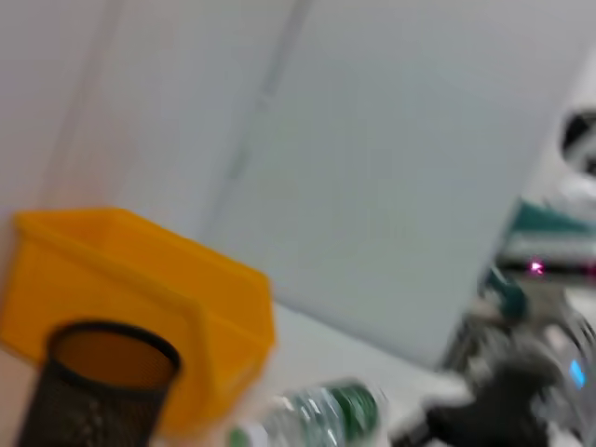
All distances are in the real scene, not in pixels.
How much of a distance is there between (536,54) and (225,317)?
0.536 m

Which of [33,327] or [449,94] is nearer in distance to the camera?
[33,327]

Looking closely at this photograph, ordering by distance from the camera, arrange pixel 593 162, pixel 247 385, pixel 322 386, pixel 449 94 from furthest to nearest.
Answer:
1. pixel 593 162
2. pixel 449 94
3. pixel 322 386
4. pixel 247 385

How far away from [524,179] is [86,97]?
0.575m

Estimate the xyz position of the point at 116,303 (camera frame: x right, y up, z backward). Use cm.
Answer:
(-13.6, -6.1, -44.5)

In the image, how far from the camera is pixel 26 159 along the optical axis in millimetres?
449

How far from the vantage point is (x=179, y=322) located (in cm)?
43.0

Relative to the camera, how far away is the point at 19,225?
0.466m

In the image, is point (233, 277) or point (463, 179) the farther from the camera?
point (463, 179)

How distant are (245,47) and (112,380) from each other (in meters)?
0.474

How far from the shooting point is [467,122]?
78.5cm

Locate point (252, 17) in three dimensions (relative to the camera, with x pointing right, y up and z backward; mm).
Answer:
(-47, 254, -695)

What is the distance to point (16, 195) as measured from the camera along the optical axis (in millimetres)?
456

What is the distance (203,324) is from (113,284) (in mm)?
81

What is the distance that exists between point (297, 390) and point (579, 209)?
1.533 m

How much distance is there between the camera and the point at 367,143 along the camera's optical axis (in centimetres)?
82.4

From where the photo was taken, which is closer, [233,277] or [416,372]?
[233,277]

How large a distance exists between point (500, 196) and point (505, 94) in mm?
138

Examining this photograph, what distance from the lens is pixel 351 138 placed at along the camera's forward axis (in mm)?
829

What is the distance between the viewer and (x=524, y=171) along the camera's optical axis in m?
0.777

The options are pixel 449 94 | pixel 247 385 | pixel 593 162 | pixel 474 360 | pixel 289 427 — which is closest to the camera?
pixel 289 427

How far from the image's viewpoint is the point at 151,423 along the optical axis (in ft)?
1.086

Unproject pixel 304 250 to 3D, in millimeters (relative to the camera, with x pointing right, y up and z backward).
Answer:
(21, -37, -867)
